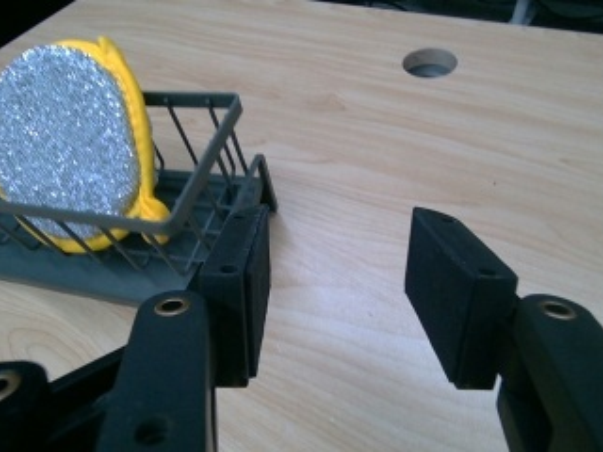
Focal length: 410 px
> Depth estimate for point column 42, row 309, please. Answer in a sentence.
From the lens, point column 42, row 309 is about 28.3 centimeters away.
> Is point column 36, row 336 farther from the camera than point column 247, row 91, or is it the other way around? Answer in a sentence.
Of point column 36, row 336 and point column 247, row 91, the one with the larger depth is point column 247, row 91.
> Identify the one closer to the camera: point column 357, row 172 or point column 127, row 110. Answer in a sentence.
In the depth comparison of point column 357, row 172 and point column 127, row 110, the closer one is point column 127, row 110.
